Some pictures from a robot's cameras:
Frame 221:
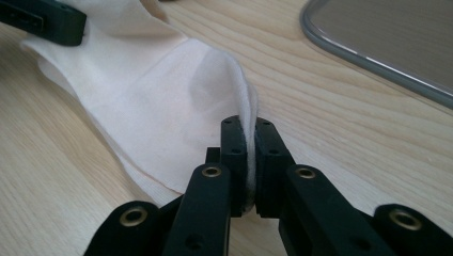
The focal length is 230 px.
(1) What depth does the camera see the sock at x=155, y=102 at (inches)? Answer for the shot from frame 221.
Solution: roughly 5.1 inches
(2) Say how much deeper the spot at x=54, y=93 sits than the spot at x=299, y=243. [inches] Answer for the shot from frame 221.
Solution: roughly 3.9 inches
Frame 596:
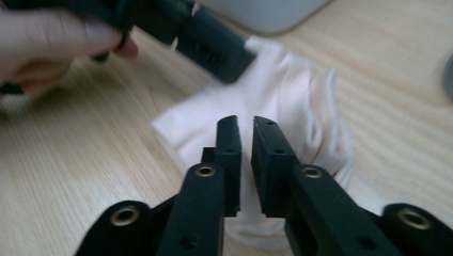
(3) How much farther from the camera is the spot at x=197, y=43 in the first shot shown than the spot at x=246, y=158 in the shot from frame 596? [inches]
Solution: 1.9 inches
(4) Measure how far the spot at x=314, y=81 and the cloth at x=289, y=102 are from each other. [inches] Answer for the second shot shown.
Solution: roughly 0.7 inches
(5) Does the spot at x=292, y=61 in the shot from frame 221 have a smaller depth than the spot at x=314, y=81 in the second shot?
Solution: no
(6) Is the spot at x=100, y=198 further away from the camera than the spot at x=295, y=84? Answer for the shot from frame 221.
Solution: no
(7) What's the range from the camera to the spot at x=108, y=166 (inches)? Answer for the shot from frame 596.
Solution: roughly 5.4 inches
